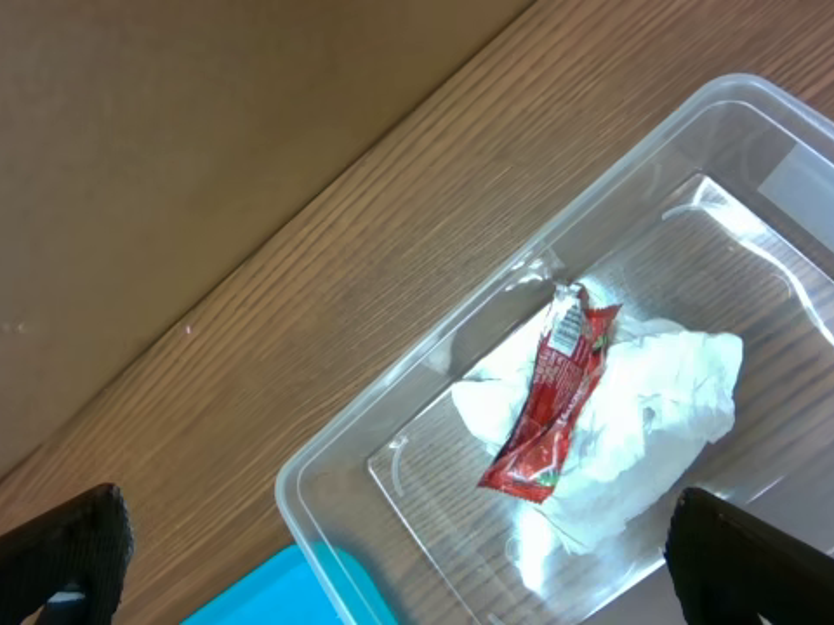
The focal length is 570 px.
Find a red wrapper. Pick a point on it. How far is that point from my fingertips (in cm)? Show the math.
Where the fingertips would meet: pixel (395, 517), depth ≈ 9.5 cm
Red wrapper: pixel (551, 400), depth ≈ 32.7 cm
Ahead = object depth - fingertip depth = 32.7 - 9.5 = 23.2 cm
Right of the fingertips ≈ 9.0 cm
Down from the fingertips ≈ 1.7 cm
Distance = sqrt(ahead^2 + right^2 + down^2) = sqrt(23.2^2 + 9.0^2 + 1.7^2) = 24.9 cm
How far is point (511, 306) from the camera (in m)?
0.324
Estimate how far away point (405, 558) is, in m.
0.376
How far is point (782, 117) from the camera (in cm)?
24.6
